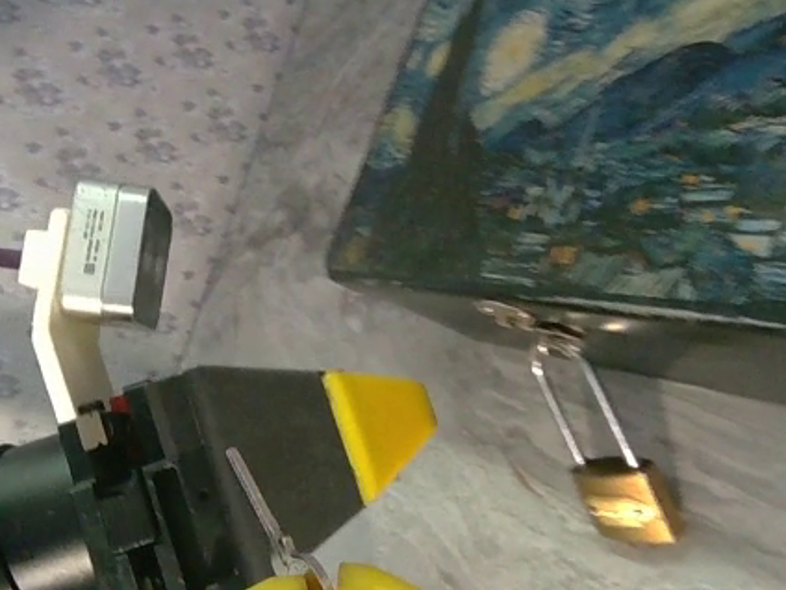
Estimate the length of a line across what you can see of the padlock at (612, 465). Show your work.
Physical size ≈ 7.4 cm
Endpoints: (548, 337), (651, 544)
Apparent size = √((651 - 548)² + (544 - 337)²) = 231 px
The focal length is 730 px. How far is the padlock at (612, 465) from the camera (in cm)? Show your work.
Distance from the camera = focal length × physical size / apparent size = 730 × 7.4 / 231 = 23.4 cm
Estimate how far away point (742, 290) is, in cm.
14.7
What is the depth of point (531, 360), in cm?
31.6
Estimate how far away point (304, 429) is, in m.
0.180
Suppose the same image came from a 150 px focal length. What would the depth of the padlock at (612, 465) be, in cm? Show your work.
Distance from the camera = focal length × physical size / apparent size = 150 × 7.4 / 231 = 4.8 cm
